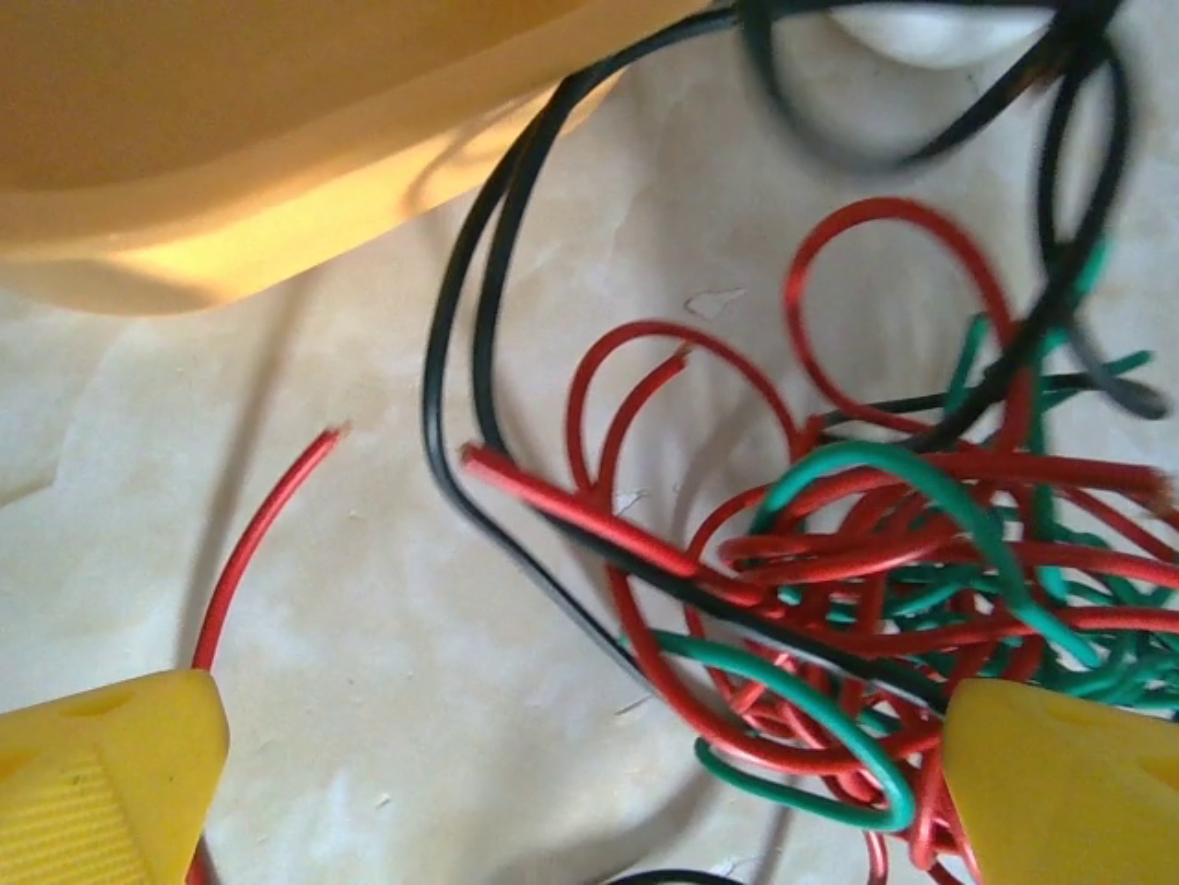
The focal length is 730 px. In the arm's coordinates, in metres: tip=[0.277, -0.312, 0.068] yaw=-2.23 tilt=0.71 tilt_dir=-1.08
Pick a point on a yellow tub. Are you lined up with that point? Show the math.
Yellow tub: pixel (240, 174)
Where the gripper would land if lowered straight down: (493, 667)
Offset right in the picture: about -0.045 m
Offset up in the picture: about 0.059 m
Picture right, in the arm's axes = (cos(yaw), sin(yaw)) = (cos(-2.23), sin(-2.23)) = (-0.612, -0.790)
Picture up, in the arm's axes = (-sin(yaw), cos(yaw)) = (0.790, -0.612)
Move = offset right * picture right + offset up * picture up = -0.045 * (-0.612, -0.790) + 0.059 * (0.790, -0.612) = (0.074, -0.001) m
New position = tip + move = (0.277, -0.312) + (0.074, -0.001) = (0.351, -0.313) m
Length of the move = sqrt(0.074^2 + (-0.001)^2) = 0.074 m
Lined up (within 0.02 m)? 0.074 >= 0.02, so no
